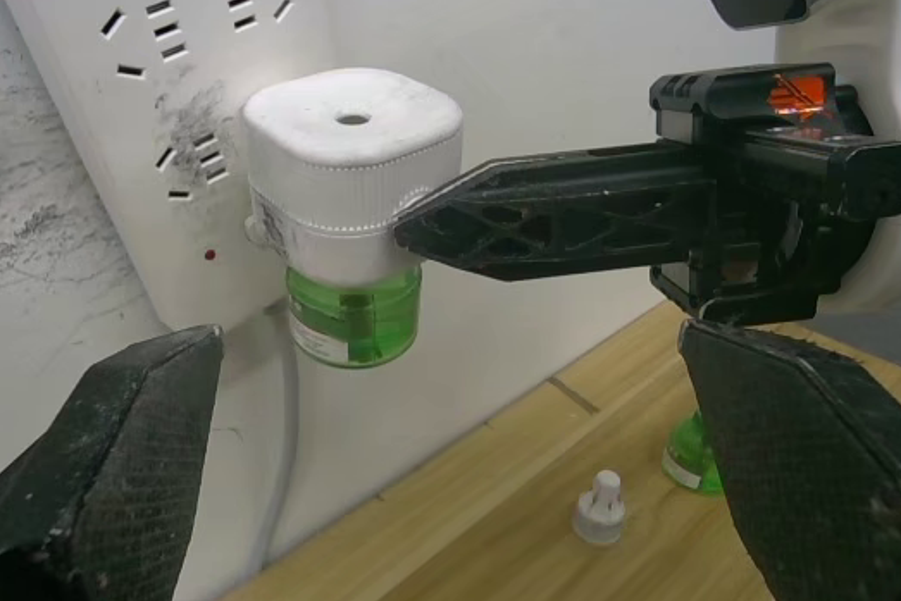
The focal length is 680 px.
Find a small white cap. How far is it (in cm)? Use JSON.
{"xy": [600, 505], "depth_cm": 35.5}
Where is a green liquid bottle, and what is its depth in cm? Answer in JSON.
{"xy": [352, 317], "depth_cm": 18.1}
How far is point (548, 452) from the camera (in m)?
0.42
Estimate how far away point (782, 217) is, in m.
0.15
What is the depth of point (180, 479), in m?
0.08
